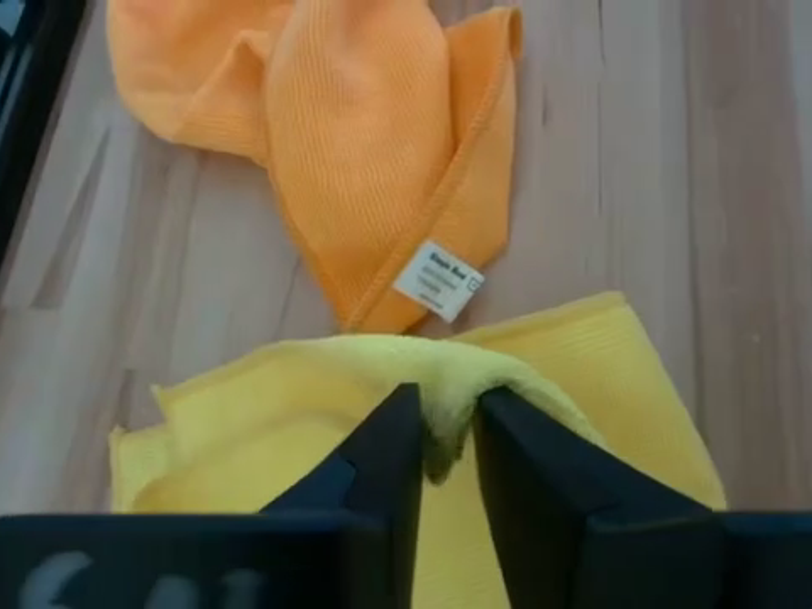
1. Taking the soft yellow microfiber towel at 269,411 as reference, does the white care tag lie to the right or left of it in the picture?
Right.
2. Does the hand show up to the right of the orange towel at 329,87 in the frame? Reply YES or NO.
YES.
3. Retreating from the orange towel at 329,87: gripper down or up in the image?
Down.
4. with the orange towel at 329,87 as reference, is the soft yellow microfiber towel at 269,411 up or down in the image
Down.
